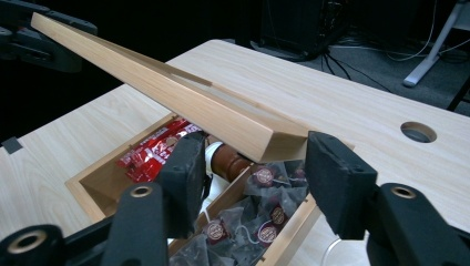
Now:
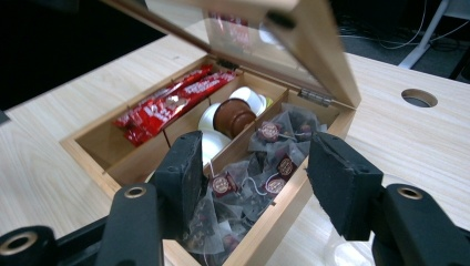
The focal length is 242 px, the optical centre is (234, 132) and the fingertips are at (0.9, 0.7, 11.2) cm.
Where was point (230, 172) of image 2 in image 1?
[225, 218]
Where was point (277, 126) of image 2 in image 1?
[272, 172]
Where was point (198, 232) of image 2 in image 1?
out of view
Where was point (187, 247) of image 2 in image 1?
out of view
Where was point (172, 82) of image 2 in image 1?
[173, 120]
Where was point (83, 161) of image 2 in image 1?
[86, 205]
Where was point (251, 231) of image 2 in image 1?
out of view
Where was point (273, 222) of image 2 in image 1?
out of view
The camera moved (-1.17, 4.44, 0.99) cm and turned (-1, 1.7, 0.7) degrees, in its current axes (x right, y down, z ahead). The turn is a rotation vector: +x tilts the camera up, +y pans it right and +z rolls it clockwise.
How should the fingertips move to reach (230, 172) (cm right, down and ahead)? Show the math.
Match in image 1: (225, 218)
Lens distortion: small
Without the rotation = (225, 218) rotated by (1, -1.7, -0.7) degrees = (219, 214)
Shift in y = 214 - 172 = 42 px
Pixels from centre = 214 - 132 = 82 px
Depth = (focal length * move down - pixels from centre * move ahead) / shift = (242 * 4.44 - 82 * 0.99) / 42 = (1074.48 - 81.18) / 42 = 993.3 / 42 = 23.6 cm
Right of the camera = (x - centre x) * depth / focal length = (230 - 234) * 23.6 / 242 = -0.4 cm
Down from the camera = (y - centre y) * depth / focal length = (172 - 132) * 23.6 / 242 = 3.9 cm
Offset = (right, down, depth) - fingertips = (-0.4, 3.9, 23.6) - (0.9, 0.7, 11.2) = (-1.3, 3.2, 12.4) cm
Would the fingertips close on that exact spot? no
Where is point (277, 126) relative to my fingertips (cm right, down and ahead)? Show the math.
Match in image 1: (272, 172)
Lens distortion: small
Without the rotation = (272, 172) rotated by (1, -1.7, -0.7) degrees = (265, 167)
Shift in y = 167 - 126 = 41 px
Pixels from centre = 167 - 132 = 35 px
Depth = (focal length * move down - pixels from centre * move ahead) / shift = (242 * 4.44 - 35 * 0.99) / 41 = (1074.48 - 34.65) / 41 = 1039.83 / 41 = 25.4 cm
Right of the camera = (x - centre x) * depth / focal length = (277 - 234) * 25.4 / 242 = 4.5 cm
Down from the camera = (y - centre y) * depth / focal length = (126 - 132) * 25.4 / 242 = -0.6 cm
Offset = (right, down, depth) - fingertips = (4.5, -0.6, 25.4) - (0.9, 0.7, 11.2) = (3.6, -1.3, 14.2) cm
Would the fingertips close on that exact spot? no
